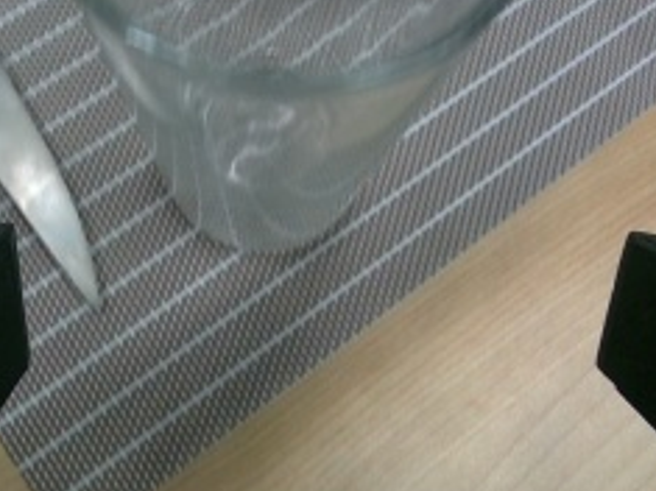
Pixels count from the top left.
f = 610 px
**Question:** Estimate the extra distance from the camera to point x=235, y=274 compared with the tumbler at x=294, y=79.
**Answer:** 0.101 meters

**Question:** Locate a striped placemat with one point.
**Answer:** x=503, y=104

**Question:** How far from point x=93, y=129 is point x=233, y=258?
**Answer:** 0.057 meters

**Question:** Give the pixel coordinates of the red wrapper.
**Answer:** no red wrapper in view

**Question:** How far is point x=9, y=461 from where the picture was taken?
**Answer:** 0.154 meters

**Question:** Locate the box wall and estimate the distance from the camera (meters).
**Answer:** not found

